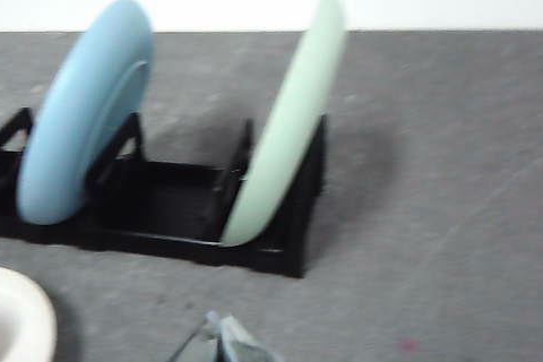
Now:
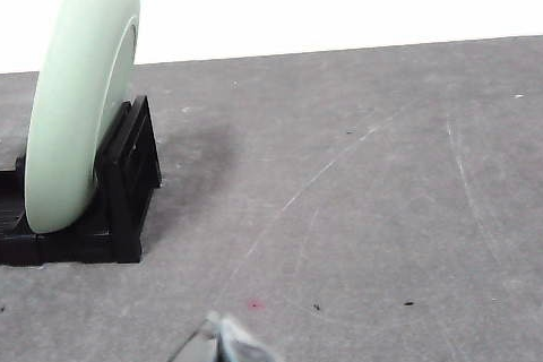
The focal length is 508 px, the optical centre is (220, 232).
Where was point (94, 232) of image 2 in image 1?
[267, 249]
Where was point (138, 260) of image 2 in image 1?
[302, 277]
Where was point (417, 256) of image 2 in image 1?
out of view
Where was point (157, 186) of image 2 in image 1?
[320, 193]
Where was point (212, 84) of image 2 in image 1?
[379, 66]
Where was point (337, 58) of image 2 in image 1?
[523, 41]
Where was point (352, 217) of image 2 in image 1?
[515, 263]
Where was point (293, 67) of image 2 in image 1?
[471, 50]
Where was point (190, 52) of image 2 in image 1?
[359, 21]
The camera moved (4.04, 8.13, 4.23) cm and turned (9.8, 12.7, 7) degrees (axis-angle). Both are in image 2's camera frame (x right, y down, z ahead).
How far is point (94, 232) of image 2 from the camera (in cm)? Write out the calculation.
Match in image 1: (267, 249)
Lens distortion: small
With the camera's turn undone = (267, 249) rotated by (-9.8, -12.7, -7) degrees = (161, 339)
Disparity in y = 339 - 232 = 107 px
Pixels from centre = 339 - 232 = 107 px
Depth = (focal length * move down - pixels from centre * move ahead) / disparity = (508 * 8.13 - 107 * 4.23) / 107 = (4130.04 - 452.61) / 107 = 3677.43 / 107 = 34.4 cm
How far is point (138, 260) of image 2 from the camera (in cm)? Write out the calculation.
Match in image 1: (302, 277)
Lens distortion: small
With the camera's turn undone = (302, 277) rotated by (-9.8, -12.7, -7) degrees = (200, 362)
Disparity in y = 362 - 260 = 102 px
Pixels from centre = 362 - 232 = 130 px
Depth = (focal length * move down - pixels from centre * move ahead) / disparity = (508 * 8.13 - 130 * 4.23) / 102 = (4130.04 - 549.9) / 102 = 3580.14 / 102 = 35.1 cm
